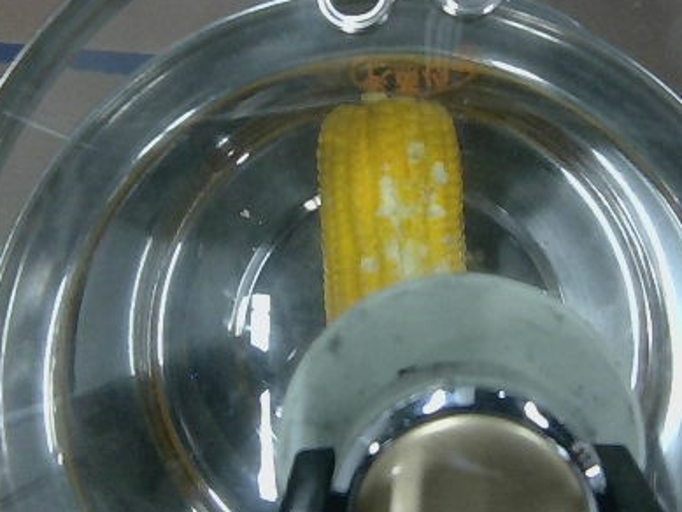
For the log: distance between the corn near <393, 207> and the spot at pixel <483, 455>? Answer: Somewhere around 14.7 cm.
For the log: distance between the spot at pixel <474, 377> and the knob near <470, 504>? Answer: Somewhere around 2.0 cm.
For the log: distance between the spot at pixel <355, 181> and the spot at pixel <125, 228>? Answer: Somewhere around 7.6 cm.
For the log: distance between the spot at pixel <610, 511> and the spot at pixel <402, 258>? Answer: Somewhere around 14.2 cm.
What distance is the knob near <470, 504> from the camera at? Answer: 13.0 cm, roughly.
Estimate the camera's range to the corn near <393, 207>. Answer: Around 26.9 cm.
